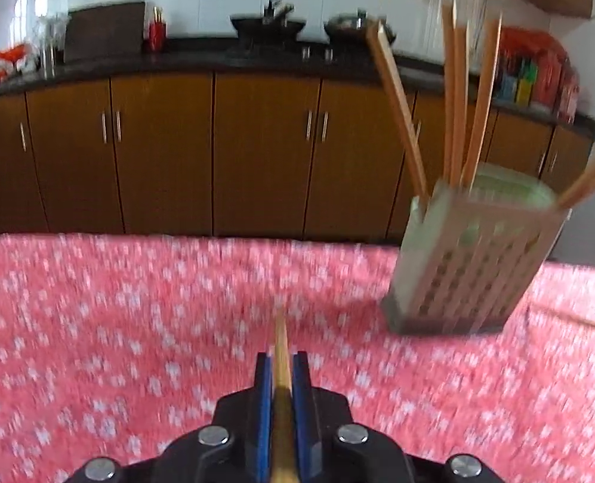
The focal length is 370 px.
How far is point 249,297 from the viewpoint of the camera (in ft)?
1.095

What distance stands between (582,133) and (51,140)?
250.4 cm

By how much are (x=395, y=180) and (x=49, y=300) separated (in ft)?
4.649

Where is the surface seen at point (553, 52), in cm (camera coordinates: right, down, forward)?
(140.5, -107.6, 144.8)

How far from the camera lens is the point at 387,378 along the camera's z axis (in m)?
0.269

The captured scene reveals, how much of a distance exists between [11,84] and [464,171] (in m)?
1.665

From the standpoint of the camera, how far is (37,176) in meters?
1.231

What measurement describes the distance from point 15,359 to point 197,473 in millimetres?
277

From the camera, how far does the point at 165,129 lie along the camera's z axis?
1.250 m

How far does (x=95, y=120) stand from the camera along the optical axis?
1.173m

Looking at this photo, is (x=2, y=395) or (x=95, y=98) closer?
(x=2, y=395)

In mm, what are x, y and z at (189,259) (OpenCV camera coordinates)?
(-112, 18, 370)

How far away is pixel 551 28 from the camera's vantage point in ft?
5.430

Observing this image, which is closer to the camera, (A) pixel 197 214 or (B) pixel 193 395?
(B) pixel 193 395

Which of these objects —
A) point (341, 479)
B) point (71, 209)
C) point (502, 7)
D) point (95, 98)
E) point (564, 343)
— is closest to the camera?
point (341, 479)

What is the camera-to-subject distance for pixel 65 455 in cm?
17.2

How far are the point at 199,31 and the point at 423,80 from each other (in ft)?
3.514

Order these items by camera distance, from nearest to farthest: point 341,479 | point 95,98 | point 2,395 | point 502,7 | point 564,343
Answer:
point 341,479, point 2,395, point 564,343, point 95,98, point 502,7

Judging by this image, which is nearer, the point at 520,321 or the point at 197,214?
the point at 520,321

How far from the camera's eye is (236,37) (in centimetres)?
158.9

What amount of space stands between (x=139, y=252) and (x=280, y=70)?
1048mm

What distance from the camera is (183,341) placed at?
0.277 m

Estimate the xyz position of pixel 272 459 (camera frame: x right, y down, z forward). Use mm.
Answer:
(-5, 46, 68)
